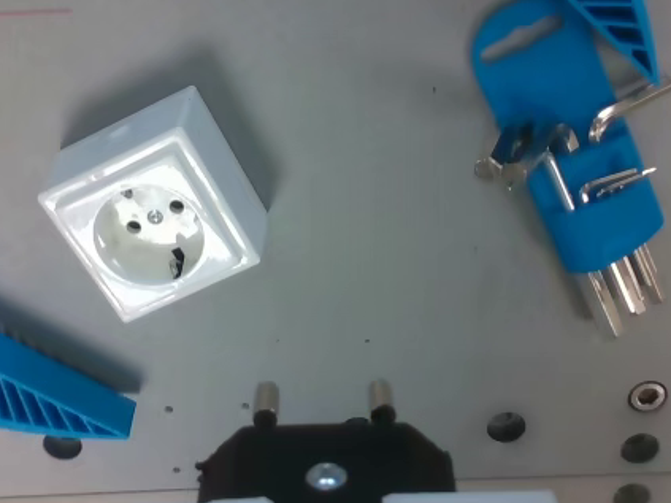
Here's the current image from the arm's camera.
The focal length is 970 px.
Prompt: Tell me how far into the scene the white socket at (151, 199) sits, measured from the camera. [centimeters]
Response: 36.3 centimeters

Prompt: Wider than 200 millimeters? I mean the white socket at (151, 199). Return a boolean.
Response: false

